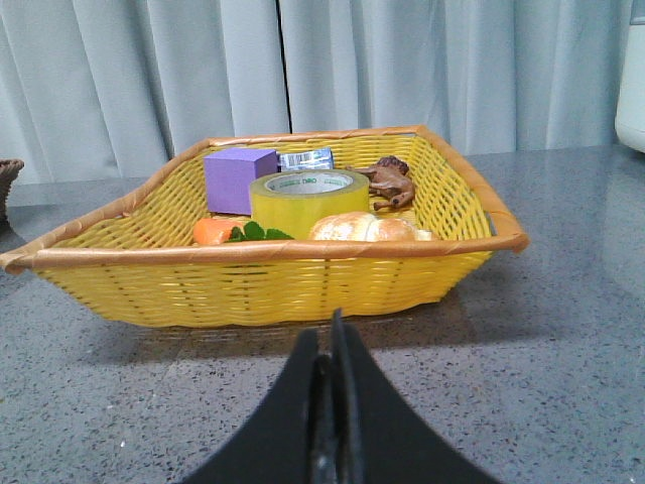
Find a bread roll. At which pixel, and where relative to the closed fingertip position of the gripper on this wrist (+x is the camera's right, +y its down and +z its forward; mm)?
[363,228], offset (26, -33, 207)

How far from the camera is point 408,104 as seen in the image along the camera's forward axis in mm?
744

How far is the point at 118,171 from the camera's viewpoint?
0.806 metres

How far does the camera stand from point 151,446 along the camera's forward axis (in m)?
0.242

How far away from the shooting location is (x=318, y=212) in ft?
1.338

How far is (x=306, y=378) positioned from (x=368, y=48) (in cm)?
69.7

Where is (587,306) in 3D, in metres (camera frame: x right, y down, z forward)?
(0.174, 0.049, 0.326)

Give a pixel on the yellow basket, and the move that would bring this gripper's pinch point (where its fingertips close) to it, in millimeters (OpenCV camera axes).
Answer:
(303, 278), offset (-12, -5, 162)

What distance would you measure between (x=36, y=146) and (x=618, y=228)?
808mm

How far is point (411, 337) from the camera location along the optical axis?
12.18 inches

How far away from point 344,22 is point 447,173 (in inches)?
14.74

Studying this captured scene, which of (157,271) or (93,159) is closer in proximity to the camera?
(157,271)

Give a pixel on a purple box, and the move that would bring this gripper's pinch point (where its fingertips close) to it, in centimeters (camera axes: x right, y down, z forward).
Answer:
(239, 177), offset (-8.6, -8.6, 39.7)

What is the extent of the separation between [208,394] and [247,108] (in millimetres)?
550

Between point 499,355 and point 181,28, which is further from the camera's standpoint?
point 181,28

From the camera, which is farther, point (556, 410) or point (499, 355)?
point (499, 355)

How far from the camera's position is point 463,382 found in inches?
10.43

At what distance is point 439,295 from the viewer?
309 millimetres

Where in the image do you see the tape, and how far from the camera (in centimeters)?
(307, 200), 40.6 centimeters

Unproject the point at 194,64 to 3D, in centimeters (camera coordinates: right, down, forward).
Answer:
(-18.5, -24.6, 73.8)

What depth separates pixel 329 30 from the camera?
712 millimetres
